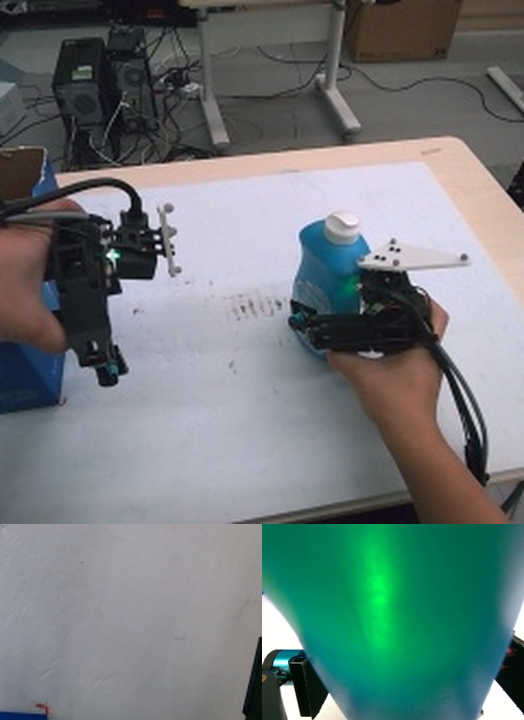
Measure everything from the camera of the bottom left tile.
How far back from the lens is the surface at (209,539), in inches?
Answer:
Around 8.7 inches
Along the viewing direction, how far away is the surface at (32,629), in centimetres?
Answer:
Around 20.7 centimetres
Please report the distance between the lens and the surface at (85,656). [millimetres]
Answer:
Around 221 millimetres
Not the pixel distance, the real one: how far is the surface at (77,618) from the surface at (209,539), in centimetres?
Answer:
Around 9.1 centimetres
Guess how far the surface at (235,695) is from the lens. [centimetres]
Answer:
Around 25.5 centimetres
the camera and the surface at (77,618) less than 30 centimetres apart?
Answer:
Yes
